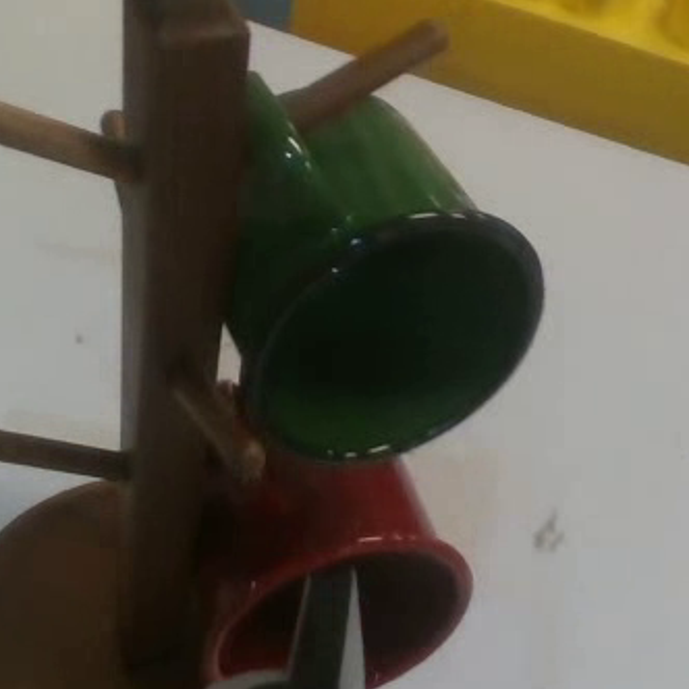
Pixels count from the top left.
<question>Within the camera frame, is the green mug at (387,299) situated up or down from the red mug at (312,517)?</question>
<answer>up</answer>
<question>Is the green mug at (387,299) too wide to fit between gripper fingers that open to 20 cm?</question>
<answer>nope</answer>
